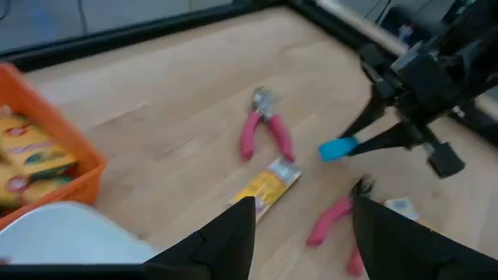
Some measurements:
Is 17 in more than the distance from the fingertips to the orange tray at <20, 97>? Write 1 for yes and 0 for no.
1
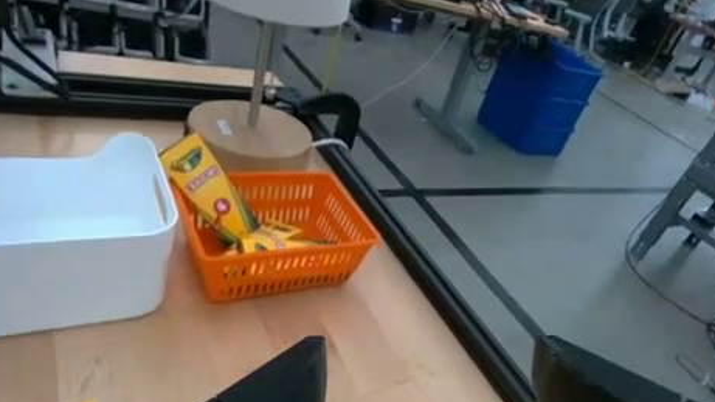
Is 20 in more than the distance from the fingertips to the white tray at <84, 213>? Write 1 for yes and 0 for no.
1
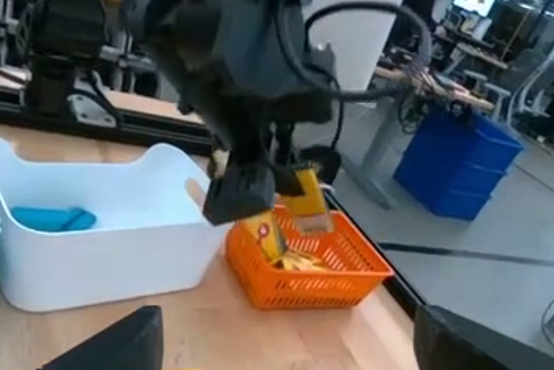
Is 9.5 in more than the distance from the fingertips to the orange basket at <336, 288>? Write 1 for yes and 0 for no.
0
